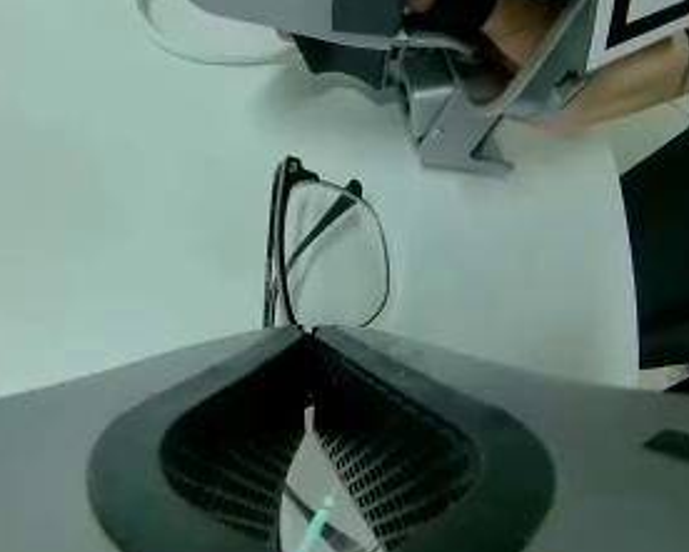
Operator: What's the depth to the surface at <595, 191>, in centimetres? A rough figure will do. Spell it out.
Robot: twenty-four centimetres
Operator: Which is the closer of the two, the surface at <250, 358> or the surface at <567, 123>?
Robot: the surface at <250, 358>
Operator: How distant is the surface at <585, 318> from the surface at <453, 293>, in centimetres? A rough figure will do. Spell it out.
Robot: nine centimetres
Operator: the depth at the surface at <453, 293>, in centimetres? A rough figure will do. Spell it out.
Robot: eighteen centimetres
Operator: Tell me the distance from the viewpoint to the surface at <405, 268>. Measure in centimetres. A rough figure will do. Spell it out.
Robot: seventeen centimetres
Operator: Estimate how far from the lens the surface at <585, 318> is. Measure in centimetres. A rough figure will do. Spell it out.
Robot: twenty centimetres
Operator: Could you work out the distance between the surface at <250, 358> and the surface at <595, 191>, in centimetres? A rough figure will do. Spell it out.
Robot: twenty-five centimetres
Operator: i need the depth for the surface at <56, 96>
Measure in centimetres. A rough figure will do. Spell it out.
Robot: fourteen centimetres
